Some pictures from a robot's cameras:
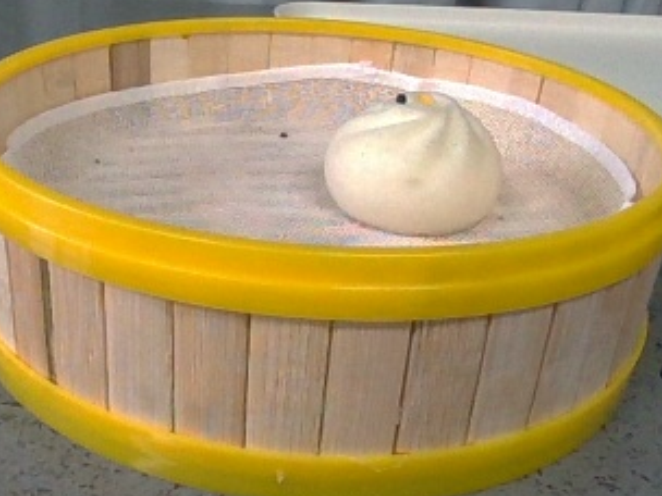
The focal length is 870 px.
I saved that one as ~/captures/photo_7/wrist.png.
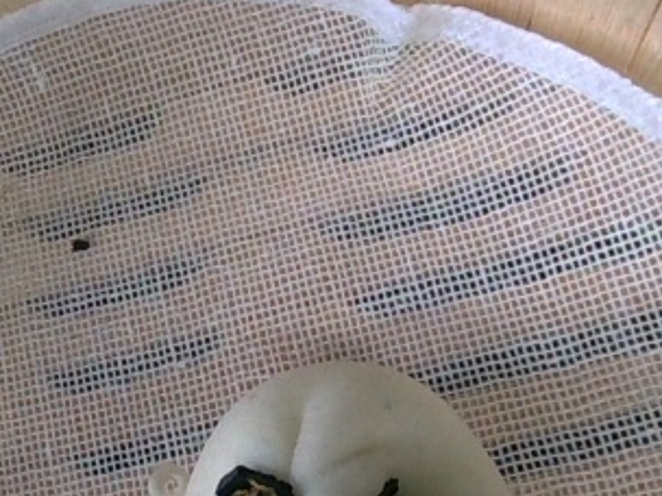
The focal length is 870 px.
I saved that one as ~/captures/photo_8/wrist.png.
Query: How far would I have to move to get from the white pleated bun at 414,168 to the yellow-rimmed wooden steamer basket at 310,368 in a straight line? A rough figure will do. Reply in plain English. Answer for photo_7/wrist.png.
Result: The white pleated bun at 414,168 and the yellow-rimmed wooden steamer basket at 310,368 are 0.11 meters apart.
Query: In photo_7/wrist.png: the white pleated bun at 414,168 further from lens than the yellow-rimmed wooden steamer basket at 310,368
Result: Yes
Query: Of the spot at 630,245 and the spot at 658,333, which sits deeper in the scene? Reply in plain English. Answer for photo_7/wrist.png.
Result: As for the spot at 630,245 and the spot at 658,333, the farther away is the spot at 658,333.
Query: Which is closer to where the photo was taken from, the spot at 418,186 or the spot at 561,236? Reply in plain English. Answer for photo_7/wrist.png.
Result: Of the two, the spot at 418,186 and the spot at 561,236, the one nearest the camera is the spot at 561,236.
